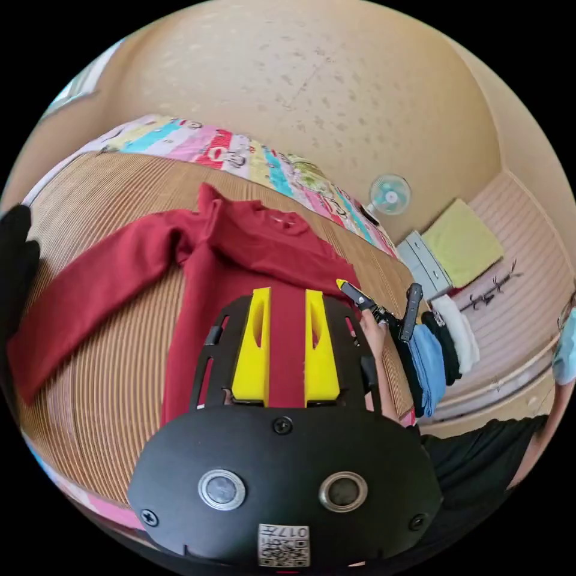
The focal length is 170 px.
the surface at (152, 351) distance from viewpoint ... 19 cm.
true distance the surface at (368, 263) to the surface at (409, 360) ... 52 cm.
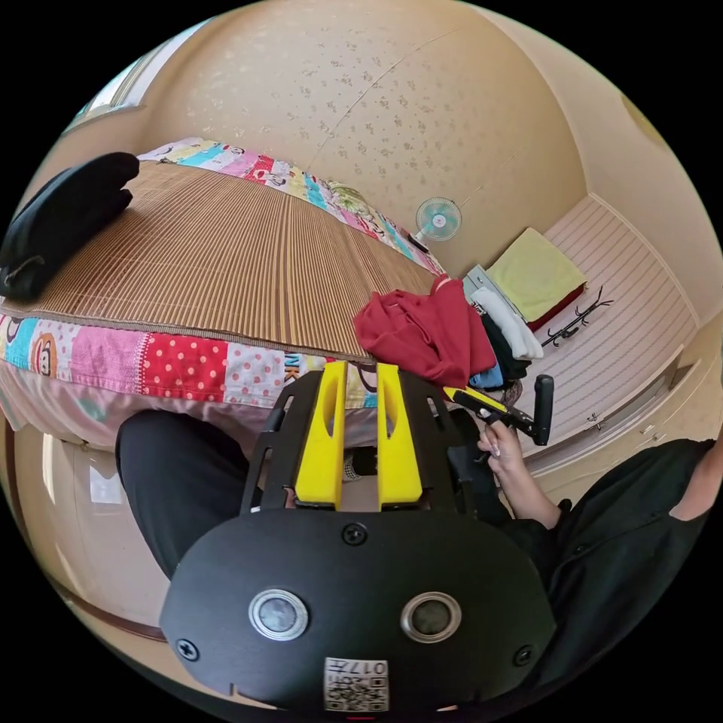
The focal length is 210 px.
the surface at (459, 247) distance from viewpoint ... 224 cm.
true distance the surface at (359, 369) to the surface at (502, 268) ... 301 cm.
